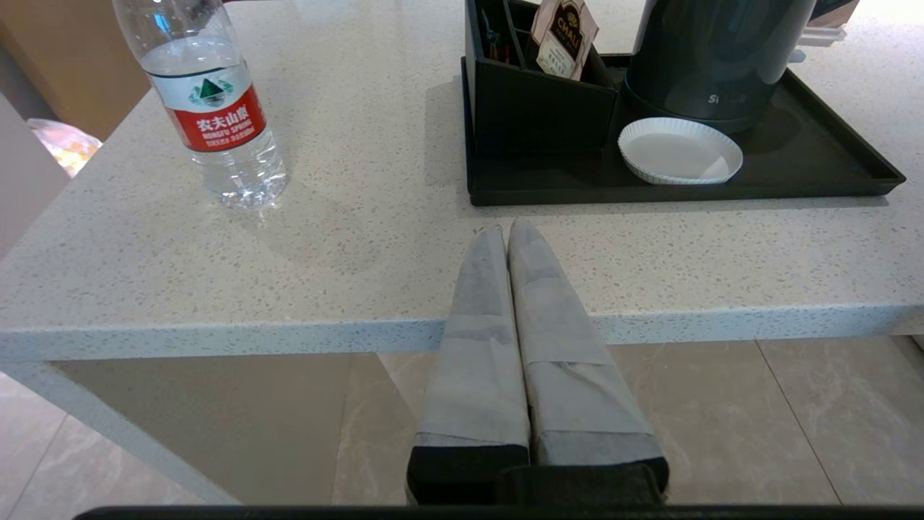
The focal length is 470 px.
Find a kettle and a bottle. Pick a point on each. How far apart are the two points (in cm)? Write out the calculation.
Kettle: pixel (713, 44), depth ≈ 39.2 cm
Bottle: pixel (177, 31), depth ≈ 27.3 cm
Offset across the image ≈ 38.4 cm
Depth offset = 39.2 - 27.3 = 11.9 cm
Total distance = √(offset across the image² + depth offset²) = √(38.4² + 11.9²) = 40.2 cm
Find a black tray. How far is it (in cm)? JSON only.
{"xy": [810, 159], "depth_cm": 41.5}
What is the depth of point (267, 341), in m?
0.322
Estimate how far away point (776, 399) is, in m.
1.174
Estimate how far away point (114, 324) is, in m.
0.311
